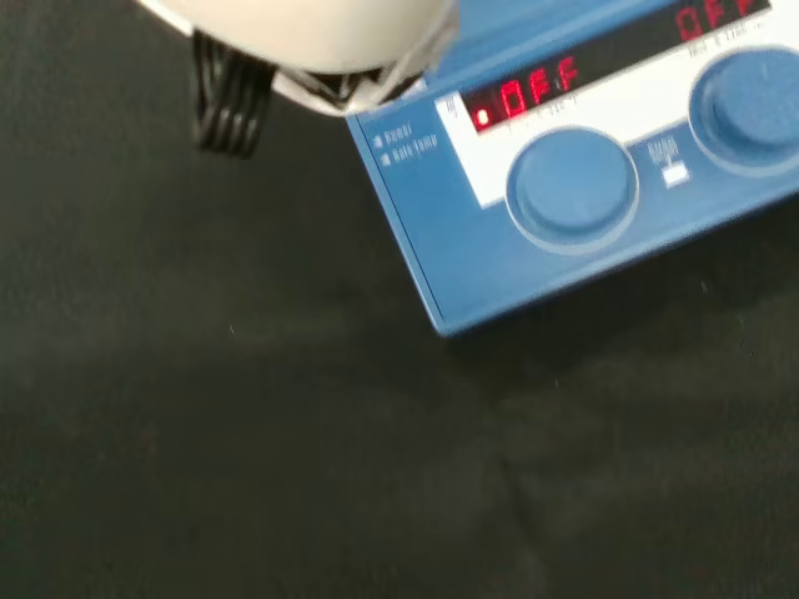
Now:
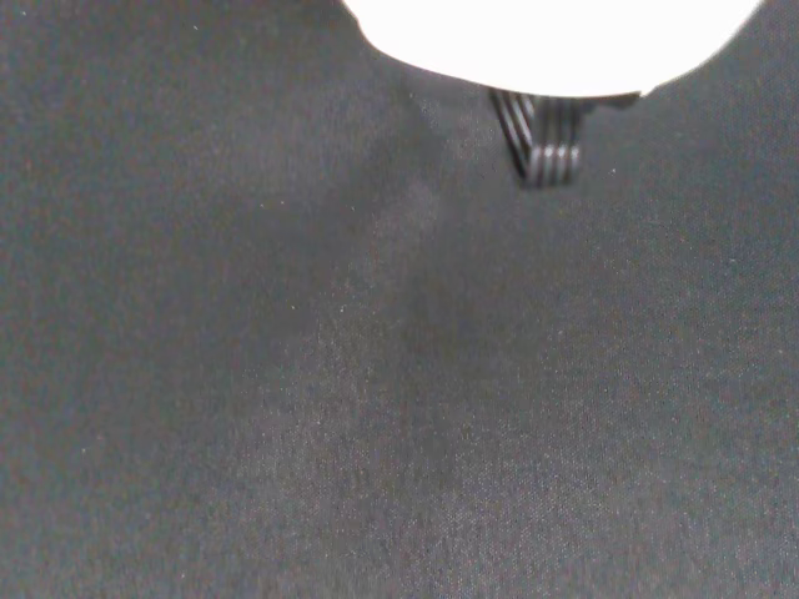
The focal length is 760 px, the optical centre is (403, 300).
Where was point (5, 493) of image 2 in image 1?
out of view
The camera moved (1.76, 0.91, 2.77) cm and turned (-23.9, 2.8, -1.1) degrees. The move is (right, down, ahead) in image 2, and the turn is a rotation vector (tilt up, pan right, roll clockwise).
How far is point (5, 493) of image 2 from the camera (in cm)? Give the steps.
Same point in image 1: out of view, so can't triangulate
Estimated depth: about 22.8 cm
